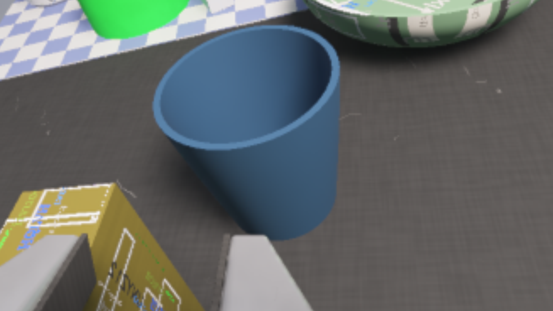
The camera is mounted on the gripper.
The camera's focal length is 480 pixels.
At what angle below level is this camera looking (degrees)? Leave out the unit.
46
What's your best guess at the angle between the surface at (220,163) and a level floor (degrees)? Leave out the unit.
83
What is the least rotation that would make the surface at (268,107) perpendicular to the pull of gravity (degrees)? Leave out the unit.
81
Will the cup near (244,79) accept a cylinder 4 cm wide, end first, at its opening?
yes
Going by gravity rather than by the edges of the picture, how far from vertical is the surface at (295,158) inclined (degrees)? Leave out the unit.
8
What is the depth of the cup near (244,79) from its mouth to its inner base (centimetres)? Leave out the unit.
8
